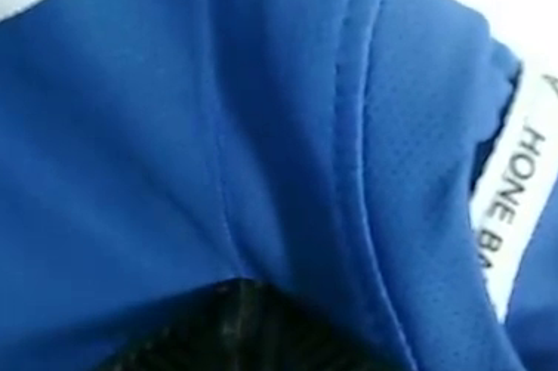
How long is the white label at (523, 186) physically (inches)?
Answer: 1.4in
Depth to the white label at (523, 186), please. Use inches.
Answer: 4.4in
